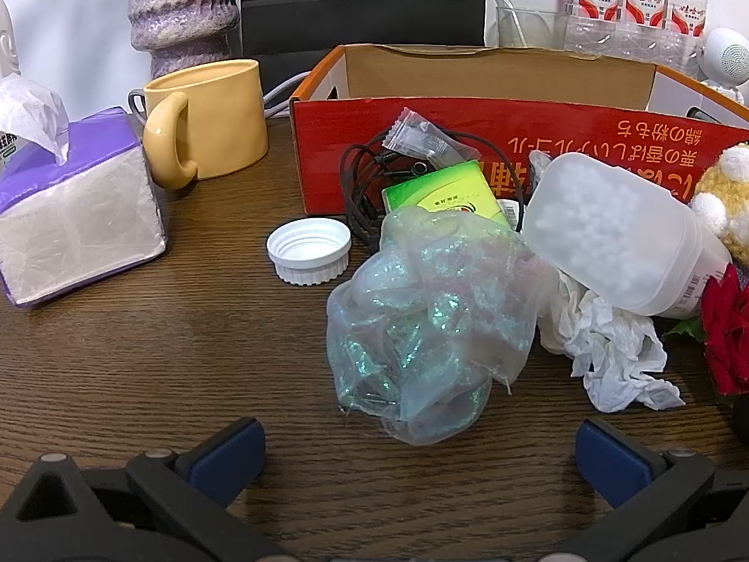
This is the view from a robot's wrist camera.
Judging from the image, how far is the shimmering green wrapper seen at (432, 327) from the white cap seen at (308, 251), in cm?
Estimated: 10.8 cm.
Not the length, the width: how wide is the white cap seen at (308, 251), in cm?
Around 3.9 cm across.
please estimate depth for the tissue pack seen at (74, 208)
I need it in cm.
Around 19.7 cm.
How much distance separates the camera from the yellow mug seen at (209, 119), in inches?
Approximately 12.0 in.
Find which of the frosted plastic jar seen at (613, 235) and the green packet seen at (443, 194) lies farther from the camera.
Farther: the green packet
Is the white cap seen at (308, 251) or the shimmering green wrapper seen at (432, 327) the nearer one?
The shimmering green wrapper, it seems.
